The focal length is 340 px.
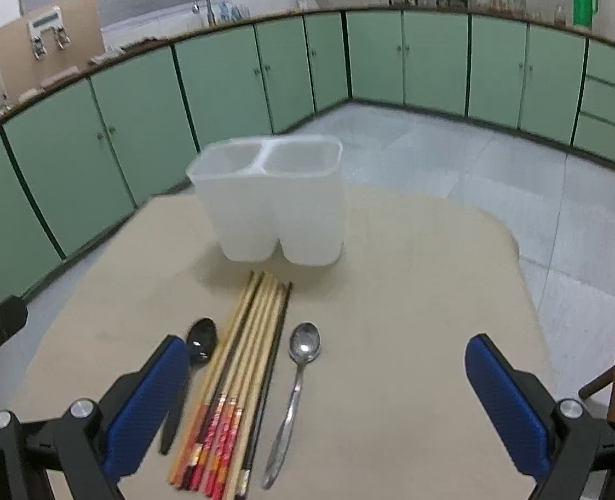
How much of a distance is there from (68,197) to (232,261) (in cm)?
127.9

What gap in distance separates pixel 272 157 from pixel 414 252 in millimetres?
187

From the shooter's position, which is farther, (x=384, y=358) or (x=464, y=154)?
(x=464, y=154)

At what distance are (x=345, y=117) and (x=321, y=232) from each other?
2.09 metres

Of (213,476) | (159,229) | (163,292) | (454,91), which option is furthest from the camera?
(454,91)

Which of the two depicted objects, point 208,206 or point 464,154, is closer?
point 208,206

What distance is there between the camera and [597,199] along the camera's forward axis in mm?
1175

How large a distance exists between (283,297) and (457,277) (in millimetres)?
183

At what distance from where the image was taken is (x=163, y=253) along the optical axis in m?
0.43

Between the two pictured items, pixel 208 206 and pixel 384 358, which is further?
pixel 208 206

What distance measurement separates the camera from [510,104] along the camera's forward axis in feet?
5.37

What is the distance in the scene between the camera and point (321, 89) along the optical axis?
2147 millimetres

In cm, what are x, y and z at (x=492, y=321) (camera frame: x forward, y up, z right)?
(28.0, -6.9, 17.5)

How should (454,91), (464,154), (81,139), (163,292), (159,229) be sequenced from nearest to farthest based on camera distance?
(163,292), (159,229), (81,139), (464,154), (454,91)

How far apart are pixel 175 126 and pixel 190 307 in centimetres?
142.0

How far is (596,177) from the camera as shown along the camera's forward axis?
51.86 inches

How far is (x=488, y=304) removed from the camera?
29.6cm

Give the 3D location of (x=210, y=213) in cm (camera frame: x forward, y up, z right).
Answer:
(34.4, 3.8, -10.3)

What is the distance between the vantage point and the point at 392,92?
7.109ft

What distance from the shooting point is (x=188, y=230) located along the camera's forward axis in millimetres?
458

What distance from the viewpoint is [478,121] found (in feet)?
6.13

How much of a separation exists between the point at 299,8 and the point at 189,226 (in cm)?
264.8

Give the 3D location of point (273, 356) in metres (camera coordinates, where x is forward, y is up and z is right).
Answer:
(0.289, -0.095, -0.031)
